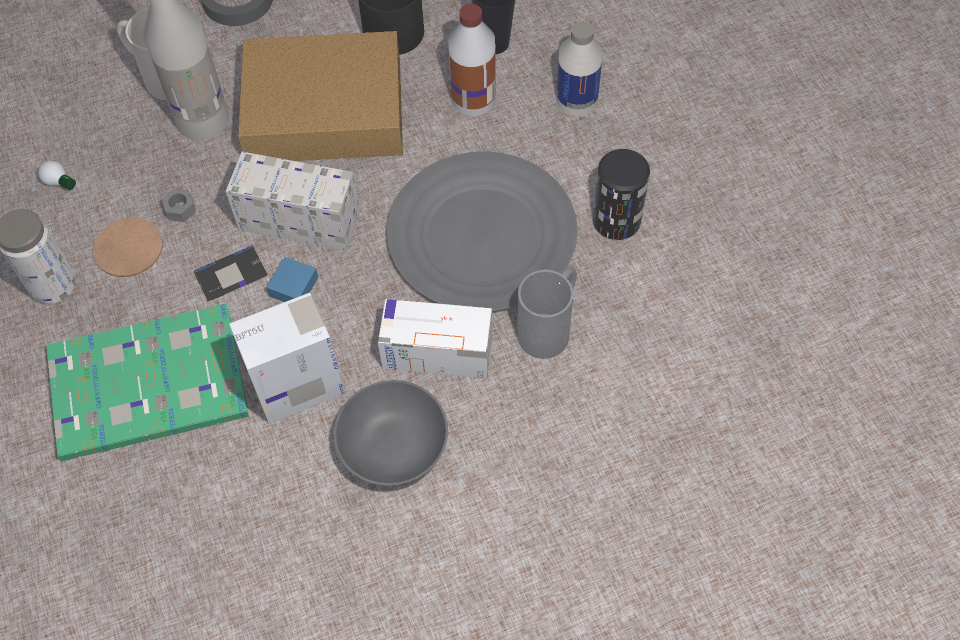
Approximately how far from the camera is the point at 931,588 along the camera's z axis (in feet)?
4.70

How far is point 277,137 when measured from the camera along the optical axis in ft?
5.55

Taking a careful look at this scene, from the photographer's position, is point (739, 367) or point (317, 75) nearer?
point (739, 367)

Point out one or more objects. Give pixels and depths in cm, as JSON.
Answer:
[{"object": "bulb", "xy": [55, 175], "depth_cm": 170.3}, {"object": "bowl", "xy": [391, 432], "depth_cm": 153.4}]

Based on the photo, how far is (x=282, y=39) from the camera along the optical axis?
69.54 inches

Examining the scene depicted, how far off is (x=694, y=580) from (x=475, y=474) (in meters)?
0.29

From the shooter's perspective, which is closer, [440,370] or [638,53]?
[440,370]

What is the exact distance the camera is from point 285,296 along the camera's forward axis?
1.61 meters

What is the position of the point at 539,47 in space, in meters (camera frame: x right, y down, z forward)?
(0.088, -0.403, 1.834)

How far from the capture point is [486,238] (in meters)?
1.67

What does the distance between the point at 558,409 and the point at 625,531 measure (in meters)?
0.18

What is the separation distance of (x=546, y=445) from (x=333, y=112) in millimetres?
551

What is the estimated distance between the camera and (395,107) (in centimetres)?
170.4

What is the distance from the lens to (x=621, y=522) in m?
1.48

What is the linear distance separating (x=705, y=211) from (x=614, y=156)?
0.18m

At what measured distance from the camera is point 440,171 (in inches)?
67.33

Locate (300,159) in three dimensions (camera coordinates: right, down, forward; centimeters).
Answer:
(-25.2, -22.5, 173.8)

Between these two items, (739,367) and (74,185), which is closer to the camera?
(739,367)
